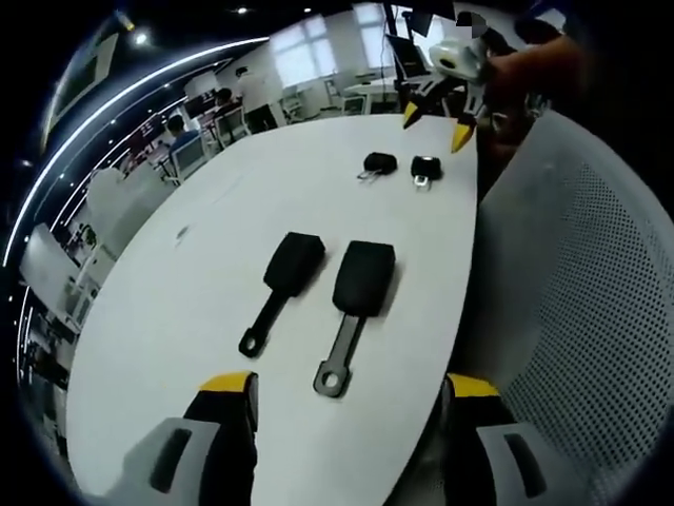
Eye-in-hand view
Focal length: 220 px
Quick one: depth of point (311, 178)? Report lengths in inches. The camera is separated from point (311, 178) by 15.8 inches.
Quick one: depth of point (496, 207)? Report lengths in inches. The camera is separated from point (496, 207) by 9.5 inches.
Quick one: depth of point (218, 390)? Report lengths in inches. The camera is separated from point (218, 390) by 3.0 inches.
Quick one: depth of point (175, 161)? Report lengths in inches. The camera is separated from point (175, 161) by 55.0 inches.
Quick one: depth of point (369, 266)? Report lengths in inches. The camera is separated from point (369, 266) by 8.3 inches.
